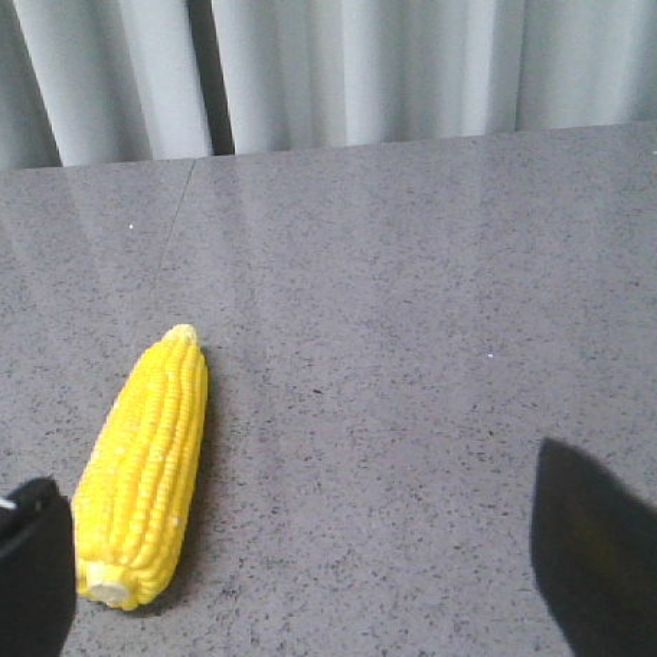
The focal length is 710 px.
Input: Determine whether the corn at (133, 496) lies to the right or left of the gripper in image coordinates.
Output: Left
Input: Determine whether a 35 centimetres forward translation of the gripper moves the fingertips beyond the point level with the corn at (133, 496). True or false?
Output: True
